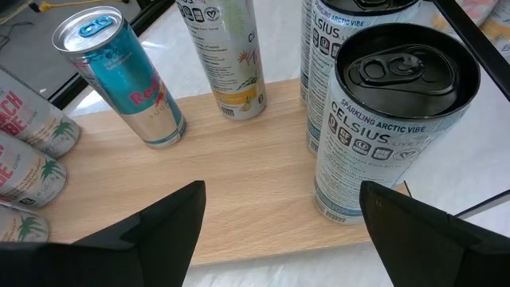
[request] Check whether the width of the Red Bull can at column 119, row 76 is under 29mm. (yes/no)
[reply] No.
